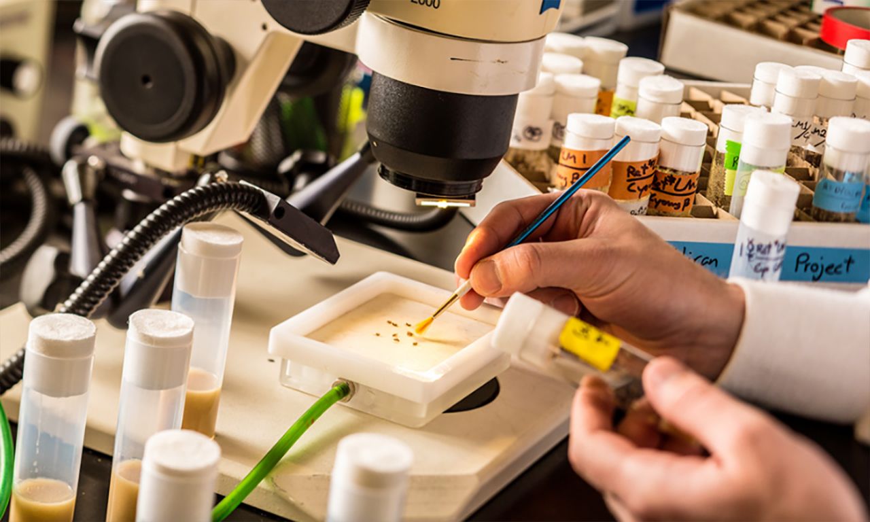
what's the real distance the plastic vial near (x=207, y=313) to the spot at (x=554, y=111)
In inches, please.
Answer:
9.0 in
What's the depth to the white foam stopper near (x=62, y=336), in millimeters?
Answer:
598 mm
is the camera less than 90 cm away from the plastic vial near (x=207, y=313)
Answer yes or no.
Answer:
yes
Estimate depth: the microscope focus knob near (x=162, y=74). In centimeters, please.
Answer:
74.4 cm
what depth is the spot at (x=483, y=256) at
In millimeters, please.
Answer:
682 mm
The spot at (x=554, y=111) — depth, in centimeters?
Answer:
80.8 cm
